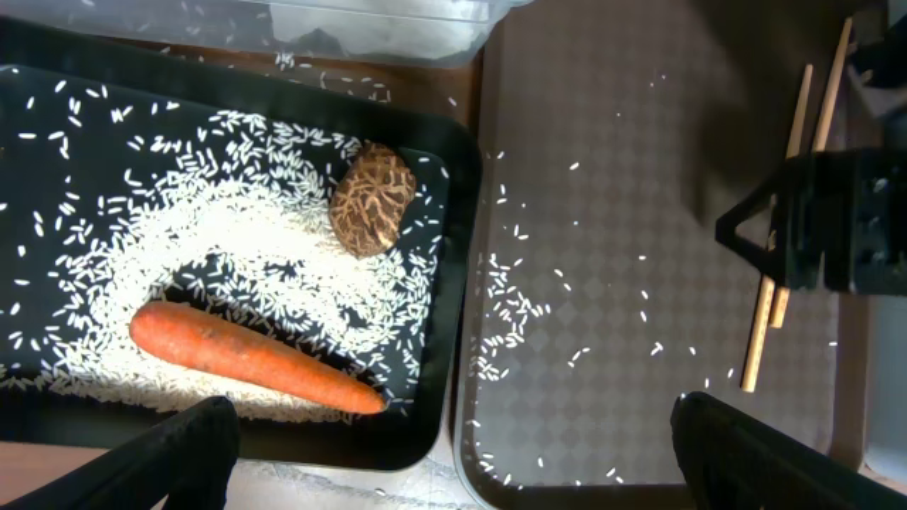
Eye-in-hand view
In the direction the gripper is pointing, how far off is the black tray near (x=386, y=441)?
~12.0 cm
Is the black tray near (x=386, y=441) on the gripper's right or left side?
Left
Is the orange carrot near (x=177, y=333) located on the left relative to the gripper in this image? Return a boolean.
True
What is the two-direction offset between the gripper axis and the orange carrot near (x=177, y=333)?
Left 13.8 cm, then down 6.3 cm
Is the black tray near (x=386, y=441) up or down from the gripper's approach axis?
Down
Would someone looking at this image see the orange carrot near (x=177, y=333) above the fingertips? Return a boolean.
True
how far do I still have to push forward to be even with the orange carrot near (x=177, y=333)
~11.6 cm
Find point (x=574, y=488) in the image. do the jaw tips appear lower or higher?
Higher
